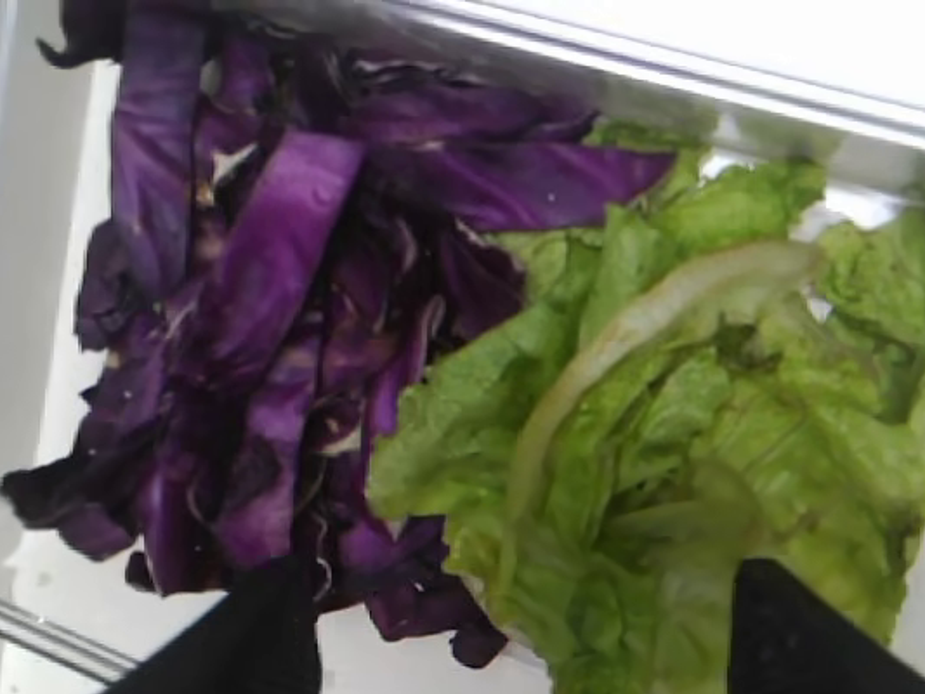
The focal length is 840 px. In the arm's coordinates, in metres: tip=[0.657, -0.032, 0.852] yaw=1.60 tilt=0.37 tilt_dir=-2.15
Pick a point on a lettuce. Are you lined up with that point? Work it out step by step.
Lettuce: pixel (710, 469)
Spot straight below the gripper: (588, 533)
Offset right in the picture: about 0.020 m
Offset up in the picture: about 0.011 m
Picture right, in the arm's axes = (cos(yaw), sin(yaw)) = (cos(1.60), sin(1.60)) = (-0.029, 1.000)
Picture up, in the arm's axes = (-sin(yaw), cos(yaw)) = (-1.000, -0.029)
Move = offset right * picture right + offset up * picture up = 0.020 * (-0.029, 1.000) + 0.011 * (-1.000, -0.029) = (-0.012, 0.020) m
Target = tip + move = (0.657, -0.032) + (-0.012, 0.020) = (0.645, -0.012) m
Distance to move = sqrt((-0.012)^2 + 0.020^2) = 0.023 m
Lined up (within 0.02 m)? 0.023 >= 0.02, so no
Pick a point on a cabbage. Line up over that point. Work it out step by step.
Cabbage: pixel (261, 295)
Spot straight below the gripper: (588, 533)
Offset right in the picture: about -0.070 m
Offset up in the picture: about 0.042 m
Picture right, in the arm's axes = (cos(yaw), sin(yaw)) = (cos(1.60), sin(1.60)) = (-0.029, 1.000)
Picture up, in the arm's axes = (-sin(yaw), cos(yaw)) = (-1.000, -0.029)
Move = offset right * picture right + offset up * picture up = -0.070 * (-0.029, 1.000) + 0.042 * (-1.000, -0.029) = (-0.040, -0.071) m
Target = tip + move = (0.657, -0.032) + (-0.040, -0.071) = (0.617, -0.103) m
Distance to move = sqrt((-0.040)^2 + (-0.071)^2) = 0.081 m
Lined up before the move (within 0.02 m)? 0.081 >= 0.02, so no
